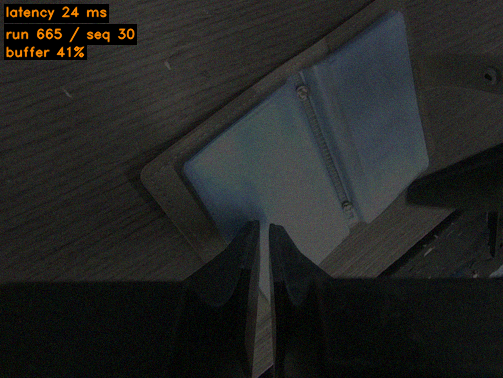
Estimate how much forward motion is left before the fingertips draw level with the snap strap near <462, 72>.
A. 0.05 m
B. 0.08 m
B

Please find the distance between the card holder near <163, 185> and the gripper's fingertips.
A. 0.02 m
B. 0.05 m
B

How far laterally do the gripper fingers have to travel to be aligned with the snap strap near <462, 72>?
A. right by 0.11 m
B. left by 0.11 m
A

